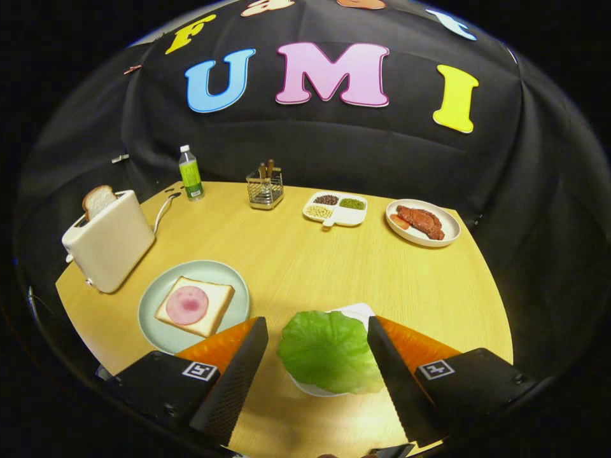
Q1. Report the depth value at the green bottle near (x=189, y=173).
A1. 58 cm

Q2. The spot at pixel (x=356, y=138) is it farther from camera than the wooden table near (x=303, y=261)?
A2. yes

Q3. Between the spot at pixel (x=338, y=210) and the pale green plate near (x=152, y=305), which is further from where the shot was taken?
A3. the spot at pixel (x=338, y=210)

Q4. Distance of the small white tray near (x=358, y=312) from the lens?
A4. 27 cm

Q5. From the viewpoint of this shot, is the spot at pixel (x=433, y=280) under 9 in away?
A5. no

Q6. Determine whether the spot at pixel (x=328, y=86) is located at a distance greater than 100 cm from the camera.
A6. no

